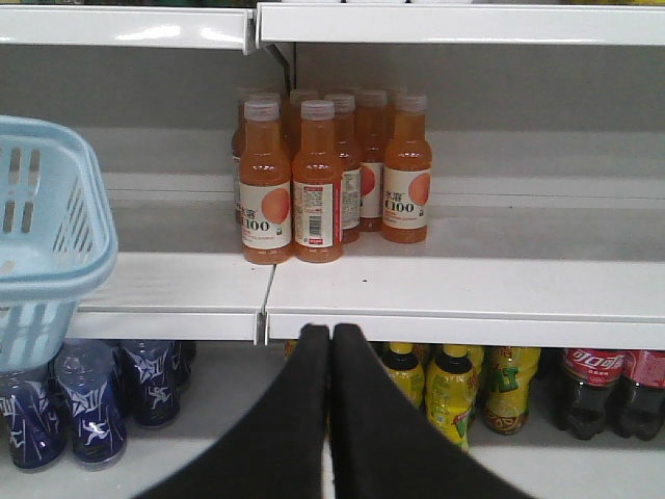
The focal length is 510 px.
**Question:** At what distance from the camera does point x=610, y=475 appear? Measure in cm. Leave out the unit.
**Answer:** 72

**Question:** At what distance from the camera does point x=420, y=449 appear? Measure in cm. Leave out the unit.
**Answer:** 7

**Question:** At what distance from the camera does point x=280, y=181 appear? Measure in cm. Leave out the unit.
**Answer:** 61

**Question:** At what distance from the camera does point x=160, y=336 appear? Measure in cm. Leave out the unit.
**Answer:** 56

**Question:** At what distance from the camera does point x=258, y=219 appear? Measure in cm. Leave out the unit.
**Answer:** 63

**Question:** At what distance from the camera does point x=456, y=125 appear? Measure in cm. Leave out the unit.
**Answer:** 82

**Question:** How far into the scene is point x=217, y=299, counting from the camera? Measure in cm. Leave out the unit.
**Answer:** 57

